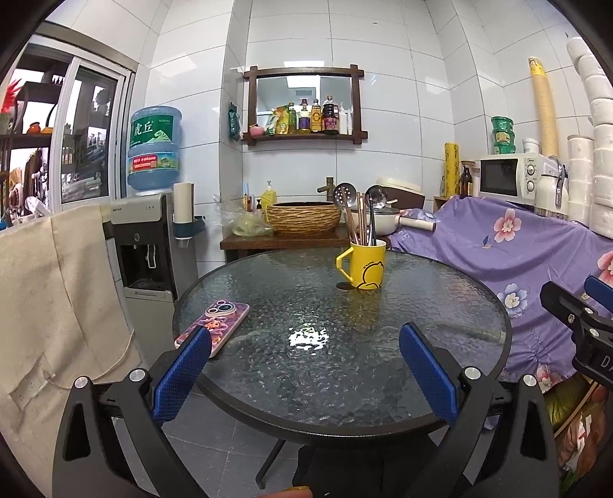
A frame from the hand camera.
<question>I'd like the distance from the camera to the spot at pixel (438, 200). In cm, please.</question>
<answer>137.6 cm</answer>
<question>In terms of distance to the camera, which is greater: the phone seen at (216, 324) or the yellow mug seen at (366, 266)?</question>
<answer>the yellow mug</answer>
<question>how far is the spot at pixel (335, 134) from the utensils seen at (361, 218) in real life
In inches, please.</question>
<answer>35.6 in</answer>
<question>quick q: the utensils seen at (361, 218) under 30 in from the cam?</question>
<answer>yes</answer>
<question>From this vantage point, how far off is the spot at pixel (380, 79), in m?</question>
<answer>1.189 m</answer>
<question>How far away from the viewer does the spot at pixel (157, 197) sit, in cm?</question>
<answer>76.6 cm</answer>
